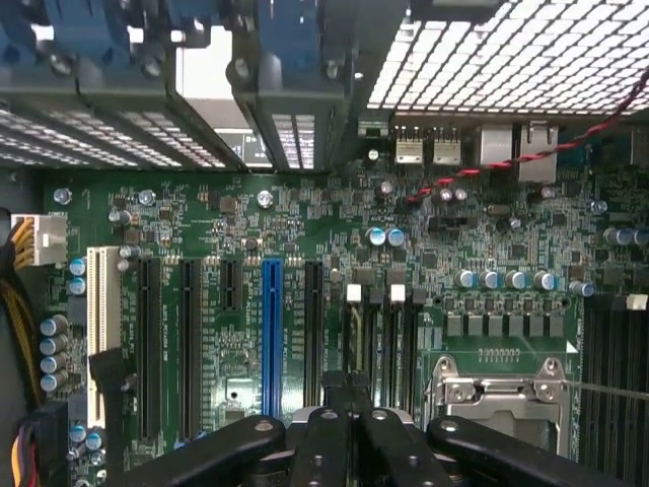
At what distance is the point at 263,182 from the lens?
20.1 cm

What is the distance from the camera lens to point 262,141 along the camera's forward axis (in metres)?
0.137

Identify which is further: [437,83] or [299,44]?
[437,83]

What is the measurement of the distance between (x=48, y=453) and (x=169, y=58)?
0.631 feet

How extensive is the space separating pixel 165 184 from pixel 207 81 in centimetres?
11.6

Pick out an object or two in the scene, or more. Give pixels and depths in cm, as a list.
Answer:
- metal processor socket [501, 392]: 20.3 cm

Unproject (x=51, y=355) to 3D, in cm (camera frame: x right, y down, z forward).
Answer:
(-13.5, 5.3, 19.5)

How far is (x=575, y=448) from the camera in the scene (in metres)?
0.208

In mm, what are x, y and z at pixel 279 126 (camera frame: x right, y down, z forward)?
(-13, -36, 116)

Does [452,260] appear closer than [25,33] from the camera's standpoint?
No

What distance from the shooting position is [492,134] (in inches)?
6.90

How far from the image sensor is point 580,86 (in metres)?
0.137

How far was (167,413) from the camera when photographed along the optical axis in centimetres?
20.3

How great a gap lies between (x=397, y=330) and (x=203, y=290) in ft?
0.329

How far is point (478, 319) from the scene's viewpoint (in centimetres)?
19.8

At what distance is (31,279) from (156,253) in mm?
58

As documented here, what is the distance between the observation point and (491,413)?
20.2 cm

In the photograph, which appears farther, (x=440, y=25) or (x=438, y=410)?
(x=438, y=410)
